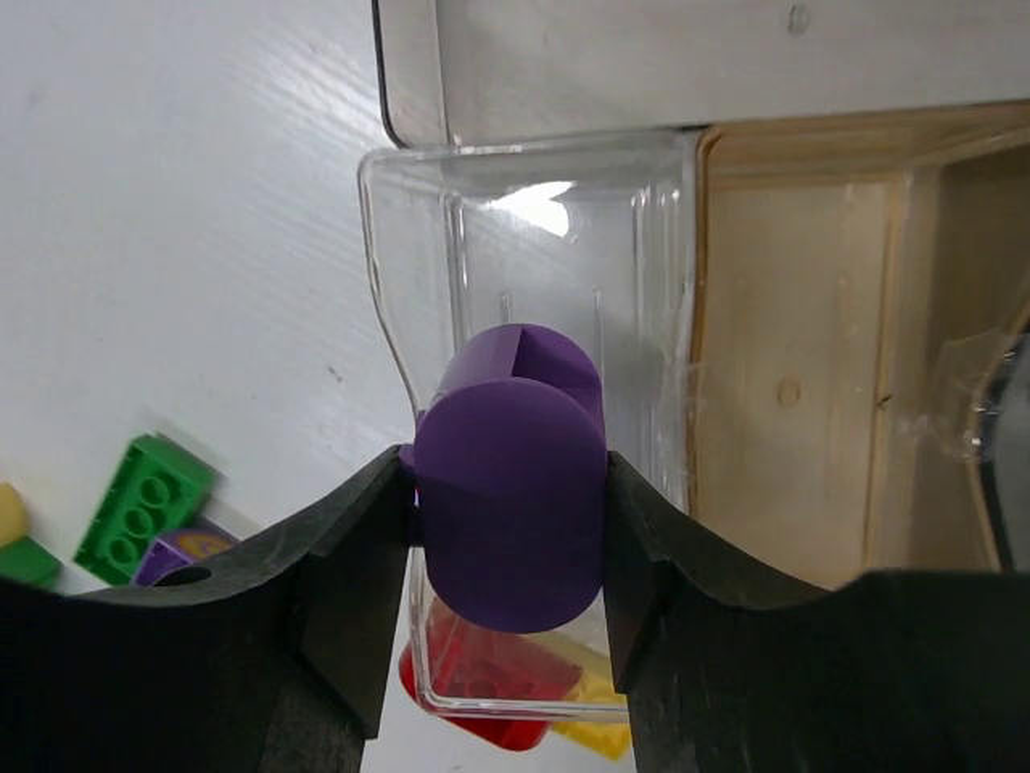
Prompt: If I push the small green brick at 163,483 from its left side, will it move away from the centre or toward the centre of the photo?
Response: toward the centre

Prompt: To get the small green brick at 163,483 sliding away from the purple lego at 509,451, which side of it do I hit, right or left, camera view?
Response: right

